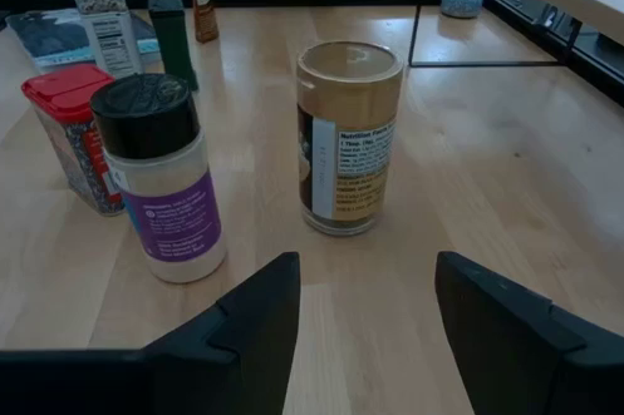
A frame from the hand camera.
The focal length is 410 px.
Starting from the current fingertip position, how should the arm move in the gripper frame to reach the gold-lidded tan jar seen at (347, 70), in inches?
The arm brings its fingertips to the gold-lidded tan jar by translating the gripper 0.1 inches to the left, 1.6 inches up and 5.5 inches forward.
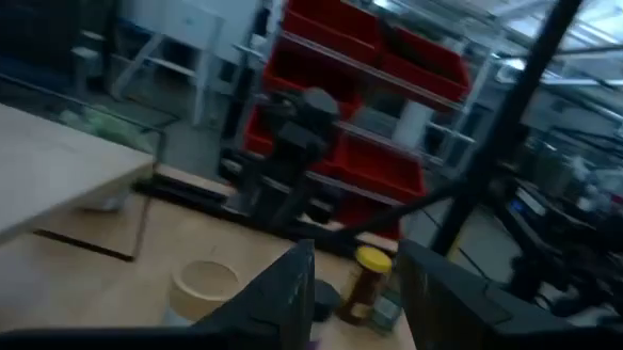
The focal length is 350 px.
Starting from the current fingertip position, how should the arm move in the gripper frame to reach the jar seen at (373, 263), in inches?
The arm brings its fingertips to the jar seen at (373, 263) by translating the gripper 2.1 inches to the right, 7.5 inches down and 12.3 inches forward.
